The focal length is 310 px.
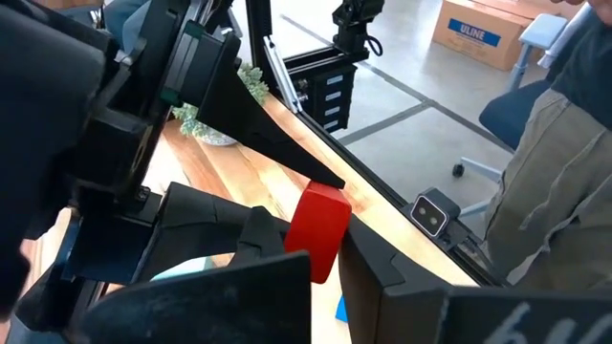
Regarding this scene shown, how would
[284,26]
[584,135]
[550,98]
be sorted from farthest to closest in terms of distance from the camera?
[284,26]
[550,98]
[584,135]

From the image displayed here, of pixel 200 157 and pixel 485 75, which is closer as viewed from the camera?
pixel 200 157

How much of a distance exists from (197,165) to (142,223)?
411mm

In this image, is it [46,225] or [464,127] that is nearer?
[46,225]

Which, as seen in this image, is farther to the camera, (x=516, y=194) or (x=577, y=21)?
(x=577, y=21)

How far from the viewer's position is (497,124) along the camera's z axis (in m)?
1.163

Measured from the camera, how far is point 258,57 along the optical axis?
2.023 ft

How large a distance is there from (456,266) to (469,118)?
2.063 metres

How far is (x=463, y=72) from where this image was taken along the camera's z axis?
2658mm

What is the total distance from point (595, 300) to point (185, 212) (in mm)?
117

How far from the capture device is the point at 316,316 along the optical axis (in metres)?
0.330

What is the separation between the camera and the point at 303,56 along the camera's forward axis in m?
0.740

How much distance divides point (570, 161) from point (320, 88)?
0.541 meters

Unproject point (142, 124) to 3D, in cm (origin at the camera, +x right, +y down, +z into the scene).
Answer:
(-5.8, -1.7, 10.7)

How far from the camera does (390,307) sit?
0.059 metres

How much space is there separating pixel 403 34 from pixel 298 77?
2996 millimetres

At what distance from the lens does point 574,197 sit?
63.1cm

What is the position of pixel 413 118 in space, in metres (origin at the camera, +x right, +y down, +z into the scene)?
(0.728, -0.392, 2.133)

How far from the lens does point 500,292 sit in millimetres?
38

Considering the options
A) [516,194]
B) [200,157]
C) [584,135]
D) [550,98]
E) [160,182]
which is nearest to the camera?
[160,182]

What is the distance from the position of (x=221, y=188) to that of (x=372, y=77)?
233.6 centimetres

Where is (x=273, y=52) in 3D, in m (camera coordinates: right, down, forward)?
(-0.066, -0.239, 0.601)

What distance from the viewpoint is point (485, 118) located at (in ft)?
3.978
